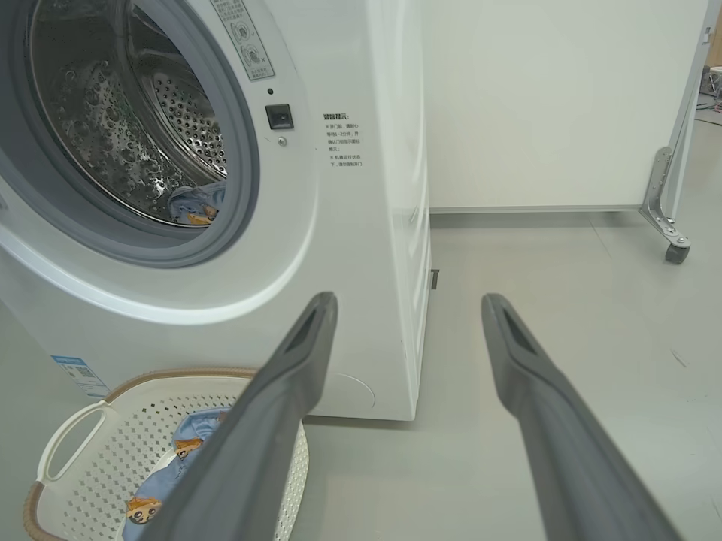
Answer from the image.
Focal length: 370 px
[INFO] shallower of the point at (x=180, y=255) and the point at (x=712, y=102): The point at (x=180, y=255).
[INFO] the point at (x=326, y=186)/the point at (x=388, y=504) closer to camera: The point at (x=326, y=186).
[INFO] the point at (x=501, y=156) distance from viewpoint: 87.6 centimetres.
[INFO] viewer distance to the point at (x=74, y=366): 59.8 centimetres.
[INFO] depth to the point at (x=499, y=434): 52.4 centimetres.
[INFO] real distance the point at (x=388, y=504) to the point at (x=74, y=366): 51.6 centimetres.
